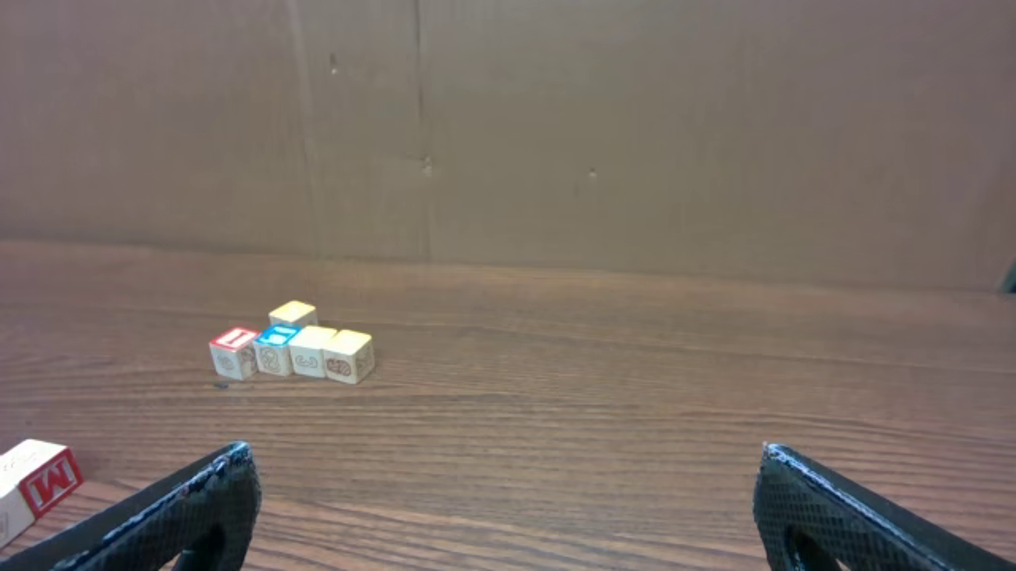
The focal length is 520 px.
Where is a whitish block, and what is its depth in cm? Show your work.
Pixel: (234, 359)
Edges: (232, 378), (234, 329)
Span in pixels = √((234 - 232)² + (378 - 329)²) = 49 px
Real span ≈ 4.1 cm
Depth = focal length × real span / span in pixels = 520 × 4.1 / 49 = 43.5 cm
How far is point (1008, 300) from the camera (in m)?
0.56
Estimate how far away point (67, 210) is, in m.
0.69
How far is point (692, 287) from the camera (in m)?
0.59
